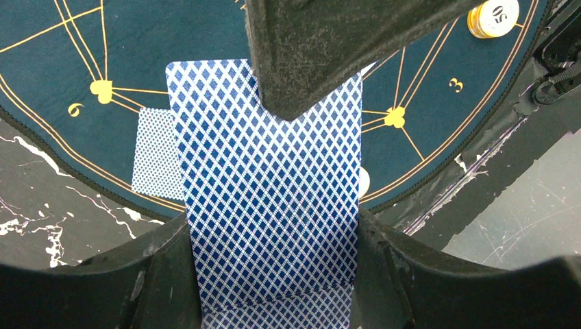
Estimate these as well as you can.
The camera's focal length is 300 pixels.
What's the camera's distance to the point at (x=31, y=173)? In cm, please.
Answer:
Estimated at 29.5 centimetres.
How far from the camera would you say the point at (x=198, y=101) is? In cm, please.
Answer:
I'd estimate 9.1 centimetres.
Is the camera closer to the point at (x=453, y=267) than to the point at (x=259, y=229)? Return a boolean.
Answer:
true
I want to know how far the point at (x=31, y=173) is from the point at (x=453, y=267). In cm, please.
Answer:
I get 37.4 centimetres.
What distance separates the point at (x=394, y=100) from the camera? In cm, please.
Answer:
Roughly 31.1 centimetres from the viewpoint.
